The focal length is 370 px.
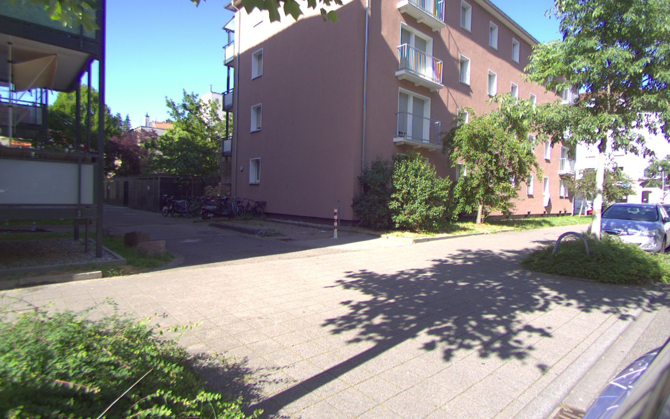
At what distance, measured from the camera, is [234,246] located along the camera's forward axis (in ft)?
31.9

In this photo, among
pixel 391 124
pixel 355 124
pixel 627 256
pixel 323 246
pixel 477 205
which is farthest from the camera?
pixel 477 205

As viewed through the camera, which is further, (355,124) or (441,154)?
(441,154)

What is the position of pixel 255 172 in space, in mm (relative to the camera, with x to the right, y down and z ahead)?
(-4443, -2004, 20285)

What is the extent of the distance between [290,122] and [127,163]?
3179 centimetres

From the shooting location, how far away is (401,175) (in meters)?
12.9

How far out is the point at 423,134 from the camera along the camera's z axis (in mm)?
17758

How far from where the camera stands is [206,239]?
34.9ft

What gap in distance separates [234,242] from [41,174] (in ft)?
16.8

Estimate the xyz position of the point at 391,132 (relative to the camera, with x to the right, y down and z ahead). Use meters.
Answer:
(2.41, -3.19, 15.68)

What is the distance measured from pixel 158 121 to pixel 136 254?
73.1m

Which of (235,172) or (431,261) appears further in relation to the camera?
(235,172)

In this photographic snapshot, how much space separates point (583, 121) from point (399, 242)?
5457 millimetres

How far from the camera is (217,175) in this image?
25.8m

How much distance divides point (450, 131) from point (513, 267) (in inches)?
400

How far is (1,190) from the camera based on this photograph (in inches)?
221

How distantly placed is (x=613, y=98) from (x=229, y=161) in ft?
62.2

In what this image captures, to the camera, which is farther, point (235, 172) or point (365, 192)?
point (235, 172)

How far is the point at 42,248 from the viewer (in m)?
7.40

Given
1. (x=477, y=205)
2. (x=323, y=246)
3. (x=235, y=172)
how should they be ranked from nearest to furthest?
(x=323, y=246) < (x=477, y=205) < (x=235, y=172)

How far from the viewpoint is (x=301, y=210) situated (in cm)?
1678

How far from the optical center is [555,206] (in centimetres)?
2991

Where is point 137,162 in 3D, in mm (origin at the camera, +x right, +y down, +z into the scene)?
(-24779, -5660, 45528)
